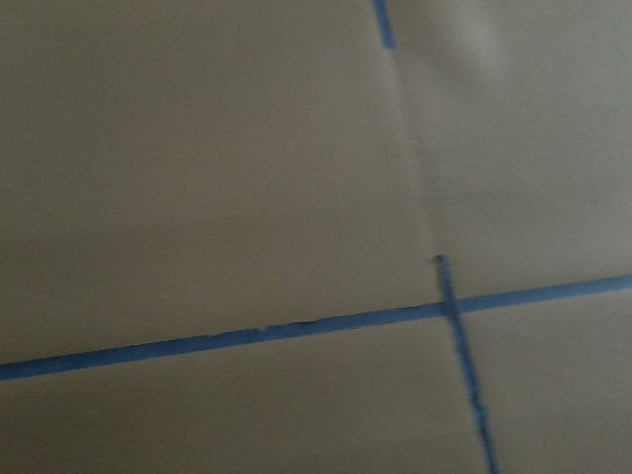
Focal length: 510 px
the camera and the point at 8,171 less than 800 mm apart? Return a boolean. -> true
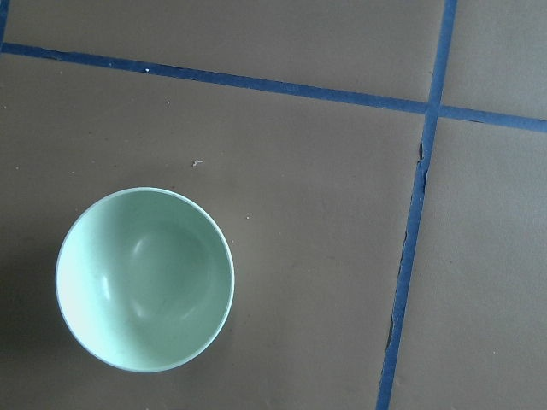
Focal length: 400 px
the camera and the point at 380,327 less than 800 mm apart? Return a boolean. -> true
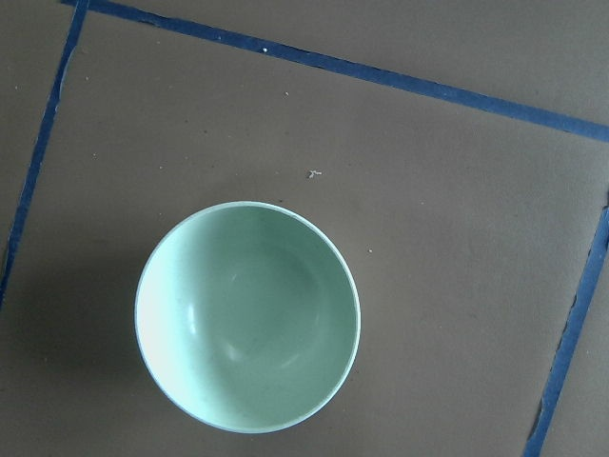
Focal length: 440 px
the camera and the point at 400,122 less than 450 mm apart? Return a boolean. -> true
